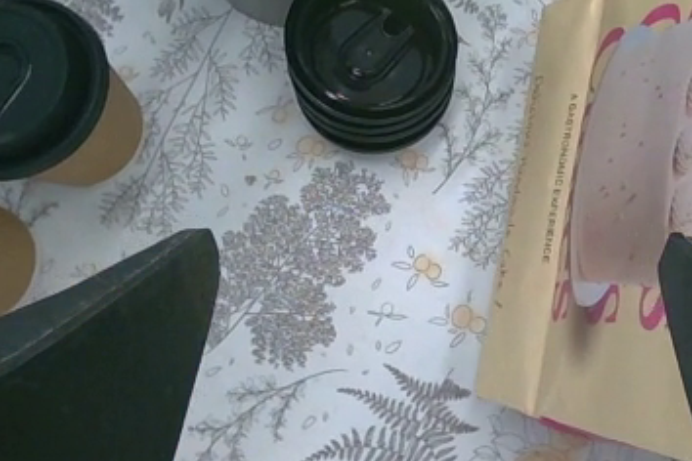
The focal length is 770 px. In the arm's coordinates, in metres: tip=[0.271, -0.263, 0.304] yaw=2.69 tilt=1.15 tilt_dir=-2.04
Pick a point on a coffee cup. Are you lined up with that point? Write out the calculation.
Coffee cup: pixel (20, 98)
Spot straight below the gripper: (426, 330)
Error right in the picture ≈ -0.184 m
Error up in the picture ≈ 0.094 m
Picture right, in the arm's axes = (cos(yaw), sin(yaw)) = (cos(2.69), sin(2.69)) = (-0.900, 0.436)
Picture up, in the arm's axes = (-sin(yaw), cos(yaw)) = (-0.436, -0.900)
Move = error right × picture right + error up × picture up = -0.184 × (-0.900, 0.436) + 0.094 × (-0.436, -0.900) = (0.125, -0.165) m
Goal = tip + move = (0.271, -0.263) + (0.125, -0.165) = (0.396, -0.428) m
Distance to move = √(0.125² + (-0.165)²) = 0.207 m
Lined up (within 0.02 m)? 0.207 ≥ 0.02, so no
